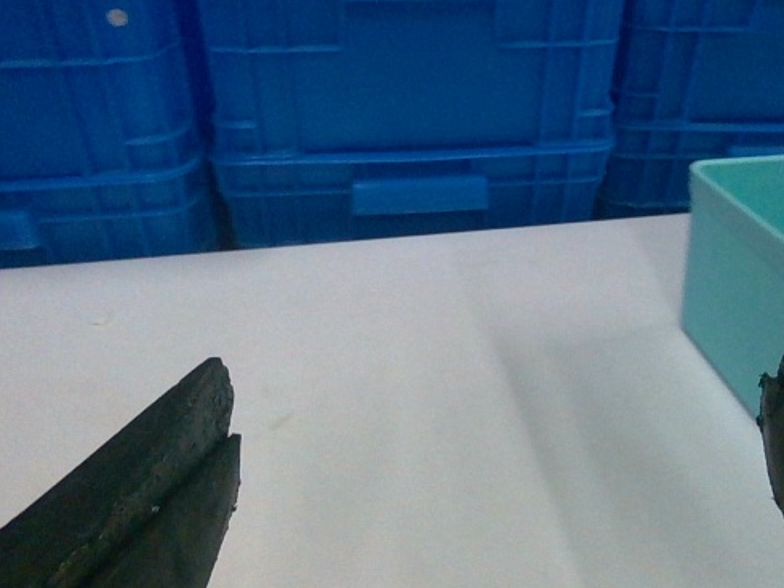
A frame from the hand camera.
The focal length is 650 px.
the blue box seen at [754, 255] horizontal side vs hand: right
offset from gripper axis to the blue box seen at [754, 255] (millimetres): 134 right, 89 down
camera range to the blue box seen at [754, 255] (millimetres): 299
